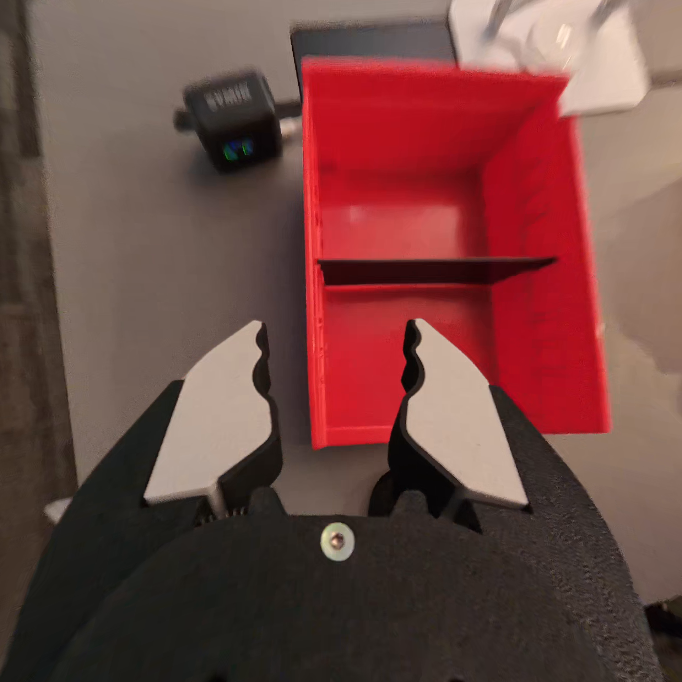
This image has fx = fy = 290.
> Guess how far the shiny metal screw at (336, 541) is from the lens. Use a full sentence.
The shiny metal screw at (336, 541) sits 52 millimetres from the camera.
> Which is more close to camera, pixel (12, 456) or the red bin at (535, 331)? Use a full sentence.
Depth-wise, of pixel (12, 456) and the red bin at (535, 331), the nearer is the red bin at (535, 331).
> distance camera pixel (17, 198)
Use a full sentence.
From where the picture was taken, pixel (17, 198) is about 987 millimetres away.
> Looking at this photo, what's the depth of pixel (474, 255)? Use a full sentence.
From where the picture was taken, pixel (474, 255) is about 313 millimetres away.
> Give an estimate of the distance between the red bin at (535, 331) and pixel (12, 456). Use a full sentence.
Between the red bin at (535, 331) and pixel (12, 456), the distance is 1465 millimetres.
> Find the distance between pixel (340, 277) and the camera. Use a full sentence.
From where the picture was taken, pixel (340, 277) is about 265 millimetres away.
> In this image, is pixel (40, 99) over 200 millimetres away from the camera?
yes
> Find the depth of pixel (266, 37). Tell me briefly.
The depth of pixel (266, 37) is 321 millimetres.
